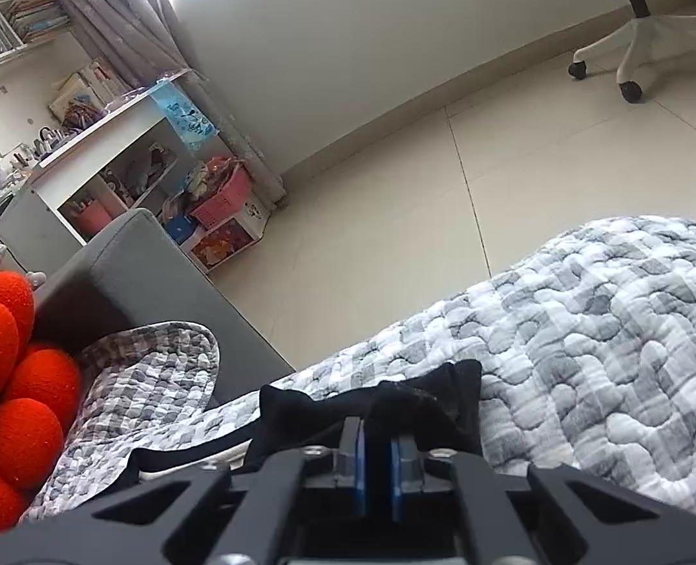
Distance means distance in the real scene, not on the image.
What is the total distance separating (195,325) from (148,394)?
0.378 ft

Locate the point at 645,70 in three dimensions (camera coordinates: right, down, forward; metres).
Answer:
(0.871, -0.652, 1.134)

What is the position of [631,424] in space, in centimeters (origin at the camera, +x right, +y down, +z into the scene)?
(11.1, 5.5, 15.9)

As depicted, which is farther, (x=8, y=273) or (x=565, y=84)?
(x=565, y=84)

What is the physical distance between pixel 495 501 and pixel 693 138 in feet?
3.755

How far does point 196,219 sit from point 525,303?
69.42 inches

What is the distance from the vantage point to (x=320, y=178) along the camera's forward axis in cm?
199.6

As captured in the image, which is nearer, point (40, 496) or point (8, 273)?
point (40, 496)

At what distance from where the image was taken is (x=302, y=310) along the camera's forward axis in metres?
1.301

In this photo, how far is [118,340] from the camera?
0.610 metres

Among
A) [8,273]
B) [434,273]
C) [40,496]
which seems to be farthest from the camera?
[434,273]

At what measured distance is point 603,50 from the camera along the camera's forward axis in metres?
1.268

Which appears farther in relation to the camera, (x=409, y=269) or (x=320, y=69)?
(x=320, y=69)

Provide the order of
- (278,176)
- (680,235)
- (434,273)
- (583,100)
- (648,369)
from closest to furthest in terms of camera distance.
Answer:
(648,369), (680,235), (434,273), (583,100), (278,176)

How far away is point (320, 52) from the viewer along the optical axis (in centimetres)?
176.9

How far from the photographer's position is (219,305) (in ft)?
2.500

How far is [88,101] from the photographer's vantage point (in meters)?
1.599

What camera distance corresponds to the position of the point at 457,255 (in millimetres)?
1070

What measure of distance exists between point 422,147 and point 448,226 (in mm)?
574

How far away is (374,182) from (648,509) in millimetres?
1633

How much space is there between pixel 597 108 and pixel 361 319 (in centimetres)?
89.9

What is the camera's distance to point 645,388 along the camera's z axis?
16.5 centimetres

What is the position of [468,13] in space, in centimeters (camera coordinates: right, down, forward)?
(45.2, -105.6, 162.0)
